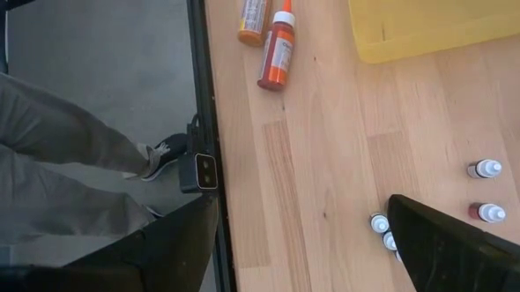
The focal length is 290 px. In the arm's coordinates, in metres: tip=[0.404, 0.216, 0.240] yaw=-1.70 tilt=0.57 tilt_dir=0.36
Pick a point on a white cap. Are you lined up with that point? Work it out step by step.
White cap: pixel (492, 213)
Spot straight below the gripper: (349, 200)
Error right in the picture ≈ 0.135 m
Error up in the picture ≈ -0.012 m
Picture right, in the arm's axes = (cos(yaw), sin(yaw)) = (cos(-1.70), sin(-1.70)) = (-0.129, -0.992)
Picture up, in the arm's axes = (-sin(yaw), cos(yaw)) = (0.992, -0.129)
Move = error right × picture right + error up × picture up = 0.135 × (-0.129, -0.992) + (-0.012) × (0.992, -0.129) = (-0.029, -0.132) m
New position = tip + move = (0.404, 0.216) + (-0.029, -0.132) = (0.375, 0.084) m
Distance to move = √((-0.029)² + (-0.132)²) = 0.135 m
Lined up (within 0.02 m)? 0.135 ≥ 0.02, so no
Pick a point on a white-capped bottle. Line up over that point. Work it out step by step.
White-capped bottle: pixel (485, 168)
Spot straight below the gripper: (349, 200)
Error right in the picture ≈ 0.133 m
Error up in the picture ≈ 0.030 m
Picture right, in the arm's axes = (cos(yaw), sin(yaw)) = (cos(-1.70), sin(-1.70)) = (-0.129, -0.992)
Picture up, in the arm's axes = (-sin(yaw), cos(yaw)) = (0.992, -0.129)
Move = error right × picture right + error up × picture up = 0.133 × (-0.129, -0.992) + 0.030 × (0.992, -0.129) = (0.013, -0.136) m
New position = tip + move = (0.404, 0.216) + (0.013, -0.136) = (0.417, 0.080) m
Distance to move = √(0.013² + (-0.136)²) = 0.137 m
Lined up already (within 0.02 m)? 0.137 ≥ 0.02, so no
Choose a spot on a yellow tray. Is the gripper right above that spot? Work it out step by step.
Yellow tray: pixel (402, 27)
Spot straight below the gripper: (349, 200)
Error right in the picture ≈ 0.069 m
Error up in the picture ≈ 0.207 m
Picture right, in the arm's axes = (cos(yaw), sin(yaw)) = (cos(-1.70), sin(-1.70)) = (-0.129, -0.992)
Picture up, in the arm's axes = (-sin(yaw), cos(yaw)) = (0.992, -0.129)
Move = error right × picture right + error up × picture up = 0.069 × (-0.129, -0.992) + 0.207 × (0.992, -0.129) = (0.196, -0.095) m
New position = tip + move = (0.404, 0.216) + (0.196, -0.095) = (0.600, 0.121) m
Distance to move = √(0.196² + (-0.095)²) = 0.218 m
Lined up (within 0.02 m)? 0.218 ≥ 0.02, so no
